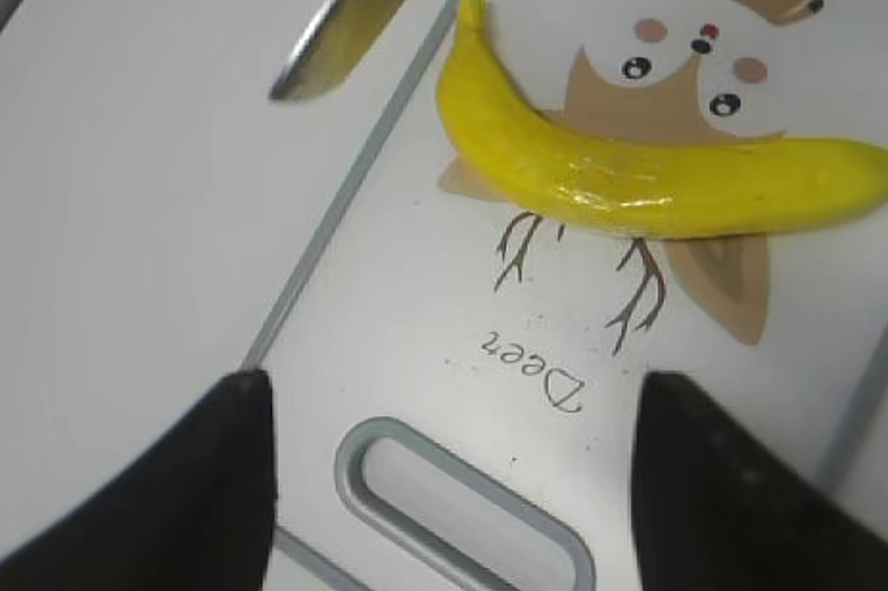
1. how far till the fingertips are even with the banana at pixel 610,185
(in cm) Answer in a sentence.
Measured along the approach axis, the fingertips are short of the banana at pixel 610,185 by 22.8 centimetres.
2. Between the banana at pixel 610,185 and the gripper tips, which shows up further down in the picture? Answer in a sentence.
The gripper tips are further down in the picture.
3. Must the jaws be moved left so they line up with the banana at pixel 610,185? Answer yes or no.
No.
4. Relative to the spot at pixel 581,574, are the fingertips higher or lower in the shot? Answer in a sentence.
The fingertips are higher in the shot.
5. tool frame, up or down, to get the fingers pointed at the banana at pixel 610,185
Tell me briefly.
You'd move down.
